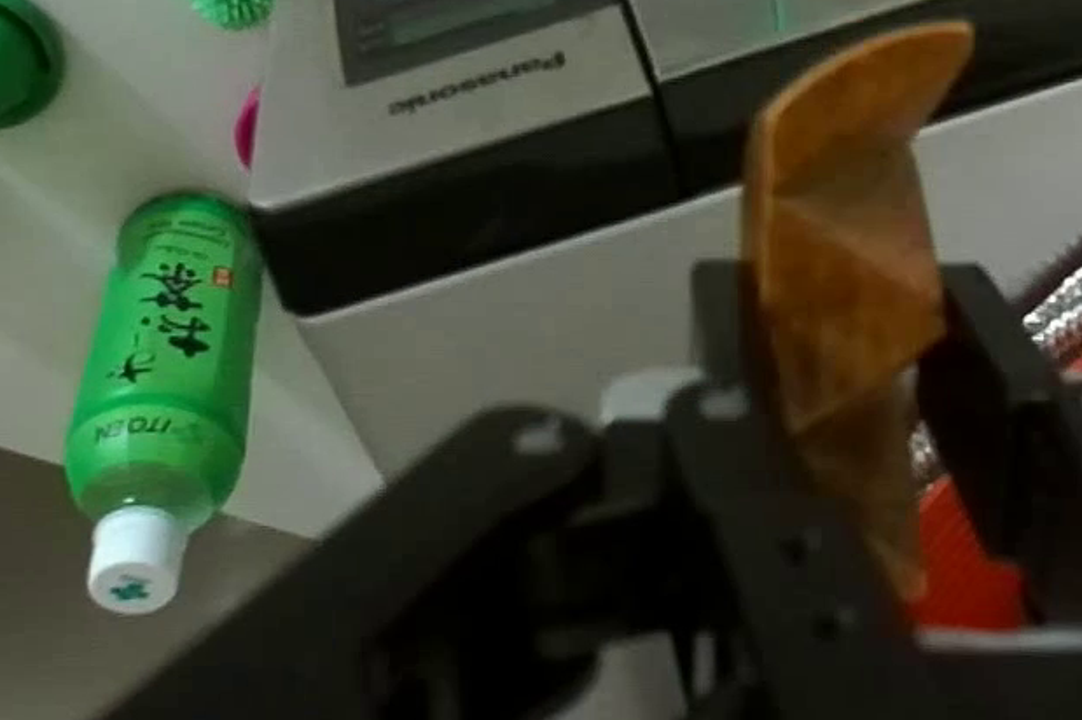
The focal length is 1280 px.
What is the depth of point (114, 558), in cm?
45.3
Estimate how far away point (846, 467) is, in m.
0.16
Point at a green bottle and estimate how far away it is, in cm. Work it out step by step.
Position in the image: (158, 429)
Endpoints: (80, 383), (247, 425)
Size in pixels = √((247 − 80)² + (425 − 383)²) = 172 px
Real size ≈ 6.7 cm
Depth = focal length × real size ÷ size in pixels = 1280 × 6.7 ÷ 172 = 49.9 cm
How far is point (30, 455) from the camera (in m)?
0.68
